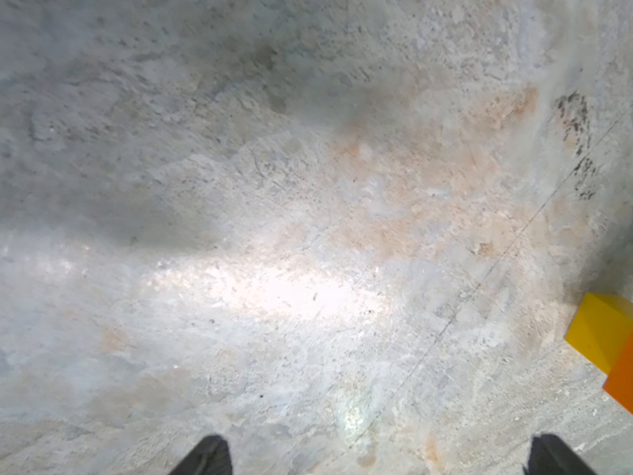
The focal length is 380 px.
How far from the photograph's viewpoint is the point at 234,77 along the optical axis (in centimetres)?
12.2

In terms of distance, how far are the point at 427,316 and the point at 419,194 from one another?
0.193 feet

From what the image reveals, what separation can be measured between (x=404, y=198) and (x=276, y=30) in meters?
0.07

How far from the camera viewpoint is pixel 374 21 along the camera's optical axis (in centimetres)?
12.4

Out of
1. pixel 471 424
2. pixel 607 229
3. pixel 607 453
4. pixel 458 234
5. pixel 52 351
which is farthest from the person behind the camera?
pixel 607 453

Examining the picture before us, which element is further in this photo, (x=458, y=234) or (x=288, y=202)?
(x=458, y=234)

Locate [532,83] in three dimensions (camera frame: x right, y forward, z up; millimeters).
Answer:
(89, 143, 59)

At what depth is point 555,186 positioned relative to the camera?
0.544 feet

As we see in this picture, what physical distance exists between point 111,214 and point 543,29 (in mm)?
166

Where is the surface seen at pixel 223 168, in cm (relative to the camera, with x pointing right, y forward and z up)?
(-2.9, 13.2, 2.1)

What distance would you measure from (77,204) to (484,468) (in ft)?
0.86

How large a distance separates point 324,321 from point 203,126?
0.09 meters

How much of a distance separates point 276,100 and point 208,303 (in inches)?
2.86

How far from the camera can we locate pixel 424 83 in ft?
0.44

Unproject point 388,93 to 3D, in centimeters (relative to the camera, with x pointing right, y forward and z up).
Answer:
(2.6, 13.3, 4.8)

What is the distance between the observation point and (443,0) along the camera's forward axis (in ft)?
0.41

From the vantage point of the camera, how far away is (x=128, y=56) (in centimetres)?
11.5

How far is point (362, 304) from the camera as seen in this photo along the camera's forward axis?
0.17 meters

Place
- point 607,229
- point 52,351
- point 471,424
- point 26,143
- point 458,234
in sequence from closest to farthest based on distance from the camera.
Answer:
point 26,143
point 52,351
point 458,234
point 607,229
point 471,424

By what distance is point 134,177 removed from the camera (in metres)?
0.13

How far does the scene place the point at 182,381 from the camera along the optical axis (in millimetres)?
159

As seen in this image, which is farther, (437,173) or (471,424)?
(471,424)

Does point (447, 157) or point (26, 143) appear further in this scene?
point (447, 157)
